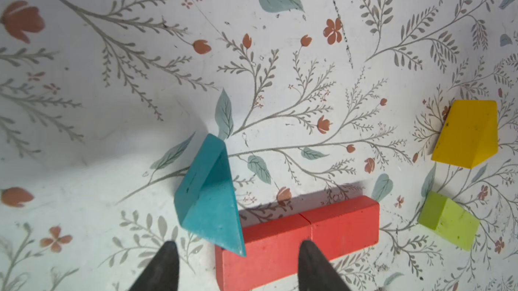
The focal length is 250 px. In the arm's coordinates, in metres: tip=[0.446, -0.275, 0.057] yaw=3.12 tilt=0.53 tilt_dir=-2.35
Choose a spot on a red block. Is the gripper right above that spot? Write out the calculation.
Red block: at (346, 222)
Spot straight below the gripper: (223, 221)
Error right in the picture ≈ 0.092 m
Error up in the picture ≈ -0.025 m
Picture right, in the arm's axes = (cos(yaw), sin(yaw)) = (cos(3.12), sin(3.12)) = (-1.000, 0.022)
Picture up, in the arm's axes = (-sin(yaw), cos(yaw)) = (-0.022, -1.000)
Move = error right × picture right + error up × picture up = 0.092 × (-1.000, 0.022) + (-0.025) × (-0.022, -1.000) = (-0.091, 0.027) m
New position = tip + move = (0.446, -0.275) + (-0.091, 0.027) = (0.355, -0.248) m
Length of the move = √((-0.091)² + 0.027²) = 0.095 m
Lined up (within 0.02 m)? 0.095 ≥ 0.02, so no
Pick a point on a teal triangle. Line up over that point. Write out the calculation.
Teal triangle: at (206, 202)
Spot straight below the gripper: (223, 221)
Error right in the picture ≈ -0.007 m
Error up in the picture ≈ 0.011 m
Picture right, in the arm's axes = (cos(yaw), sin(yaw)) = (cos(3.12), sin(3.12)) = (-1.000, 0.022)
Picture up, in the arm's axes = (-sin(yaw), cos(yaw)) = (-0.022, -1.000)
Move = error right × picture right + error up × picture up = -0.007 × (-1.000, 0.022) + 0.011 × (-0.022, -1.000) = (0.007, -0.011) m
New position = tip + move = (0.446, -0.275) + (0.007, -0.011) = (0.453, -0.286) m
Length of the move = √(0.007² + (-0.011)²) = 0.013 m
Lined up before moving (within 0.02 m)? 0.013 < 0.02, so yes
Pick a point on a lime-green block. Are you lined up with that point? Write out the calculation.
Lime-green block: at (445, 217)
Spot straight below the gripper: (223, 221)
Error right in the picture ≈ 0.198 m
Error up in the picture ≈ -0.043 m
Picture right, in the arm's axes = (cos(yaw), sin(yaw)) = (cos(3.12), sin(3.12)) = (-1.000, 0.022)
Picture up, in the arm's axes = (-sin(yaw), cos(yaw)) = (-0.022, -1.000)
Move = error right × picture right + error up × picture up = 0.198 × (-1.000, 0.022) + (-0.043) × (-0.022, -1.000) = (-0.197, 0.047) m
New position = tip + move = (0.446, -0.275) + (-0.197, 0.047) = (0.249, -0.228) m
Length of the move = √((-0.197)² + 0.047²) = 0.203 m
Lined up (within 0.02 m)? 0.203 ≥ 0.02, so no
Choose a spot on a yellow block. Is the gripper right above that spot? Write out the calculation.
Yellow block: at (467, 143)
Spot straight below the gripper: (223, 221)
Error right in the picture ≈ 0.204 m
Error up in the picture ≈ 0.017 m
Picture right, in the arm's axes = (cos(yaw), sin(yaw)) = (cos(3.12), sin(3.12)) = (-1.000, 0.022)
Picture up, in the arm's axes = (-sin(yaw), cos(yaw)) = (-0.022, -1.000)
Move = error right × picture right + error up × picture up = 0.204 × (-1.000, 0.022) + 0.017 × (-0.022, -1.000) = (-0.204, -0.013) m
New position = tip + move = (0.446, -0.275) + (-0.204, -0.013) = (0.242, -0.288) m
Length of the move = √((-0.204)² + (-0.013)²) = 0.204 m
Lined up (within 0.02 m)? 0.204 ≥ 0.02, so no
